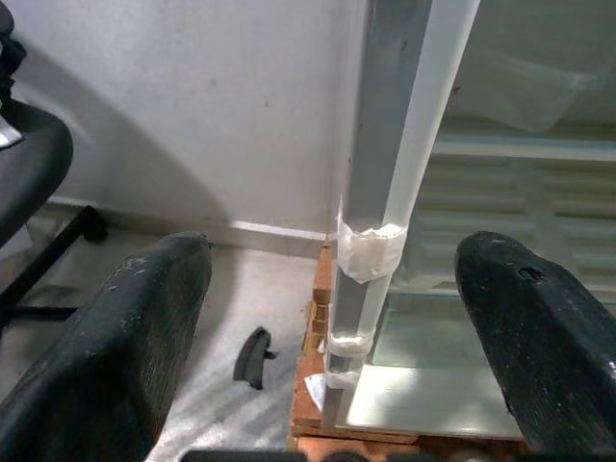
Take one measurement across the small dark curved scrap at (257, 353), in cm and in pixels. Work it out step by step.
Physical size ≈ 11.1 cm
Edge pixels: (245, 382), (267, 331)
Size in pixels = sqrt((267 - 245)^2 + (382 - 331)^2) = 56 px
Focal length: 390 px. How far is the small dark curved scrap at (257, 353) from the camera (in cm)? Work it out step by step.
Distance from the camera = focal length * physical size / size in pixels = 390 * 11.1 / 56 = 77.3 cm
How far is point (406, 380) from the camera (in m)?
0.545
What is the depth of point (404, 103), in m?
0.130
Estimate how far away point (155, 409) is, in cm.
6.9
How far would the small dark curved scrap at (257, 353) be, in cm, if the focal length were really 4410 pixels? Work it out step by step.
Distance from the camera = focal length * physical size / size in pixels = 4410 * 11.1 / 56 = 874.1 cm
